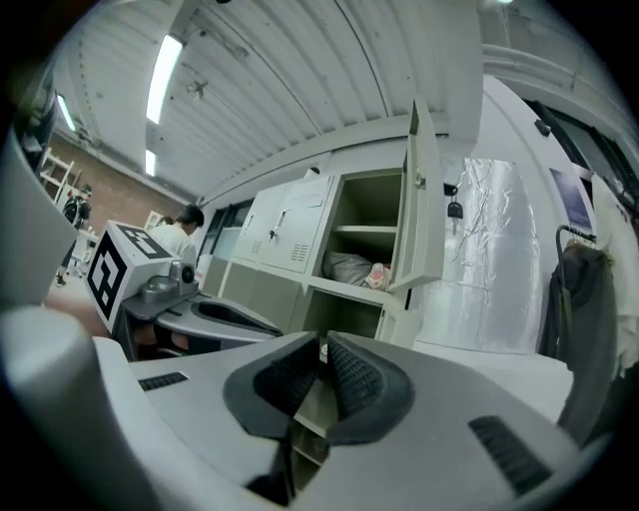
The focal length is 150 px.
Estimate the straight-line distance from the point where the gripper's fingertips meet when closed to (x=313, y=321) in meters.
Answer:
0.474

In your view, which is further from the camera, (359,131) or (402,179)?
(359,131)

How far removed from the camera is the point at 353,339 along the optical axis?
90 millimetres

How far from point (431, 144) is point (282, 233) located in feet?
1.910

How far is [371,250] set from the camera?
68.1cm

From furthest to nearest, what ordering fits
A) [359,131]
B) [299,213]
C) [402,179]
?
[359,131]
[299,213]
[402,179]

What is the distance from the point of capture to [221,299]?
0.514 ft

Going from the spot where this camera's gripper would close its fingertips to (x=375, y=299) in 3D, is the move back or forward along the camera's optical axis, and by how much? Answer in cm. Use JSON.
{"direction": "forward", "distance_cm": 26.2}

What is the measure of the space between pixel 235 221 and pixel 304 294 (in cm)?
315.5

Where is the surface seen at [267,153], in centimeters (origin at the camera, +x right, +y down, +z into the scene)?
(-77.2, -149.1, 186.6)

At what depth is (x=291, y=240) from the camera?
1.952 ft

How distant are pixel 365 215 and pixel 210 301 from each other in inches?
31.70

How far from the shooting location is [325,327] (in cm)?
66.0

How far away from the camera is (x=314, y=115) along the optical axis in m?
1.208

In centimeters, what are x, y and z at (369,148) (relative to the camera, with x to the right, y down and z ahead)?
(45.7, -101.0, 119.7)

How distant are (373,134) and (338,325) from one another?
5.137 ft

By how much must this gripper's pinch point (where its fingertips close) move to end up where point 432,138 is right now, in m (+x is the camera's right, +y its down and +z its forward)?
(0.184, -0.240, 0.063)

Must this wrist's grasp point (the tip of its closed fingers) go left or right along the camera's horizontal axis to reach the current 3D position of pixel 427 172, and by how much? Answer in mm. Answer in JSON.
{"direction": "right", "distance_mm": 145}

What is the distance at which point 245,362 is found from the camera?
0.055 meters

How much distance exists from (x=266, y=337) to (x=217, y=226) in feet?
14.376

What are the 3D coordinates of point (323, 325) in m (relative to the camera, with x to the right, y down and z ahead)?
(0.014, 0.308, 0.638)

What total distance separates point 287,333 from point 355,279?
0.306 meters

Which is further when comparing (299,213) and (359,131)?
(359,131)

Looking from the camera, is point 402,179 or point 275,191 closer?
point 402,179

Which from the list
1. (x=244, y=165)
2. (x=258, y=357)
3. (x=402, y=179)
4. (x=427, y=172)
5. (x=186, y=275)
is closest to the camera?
(x=258, y=357)

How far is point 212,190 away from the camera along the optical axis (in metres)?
3.301

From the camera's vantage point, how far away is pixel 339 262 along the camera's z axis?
558 mm
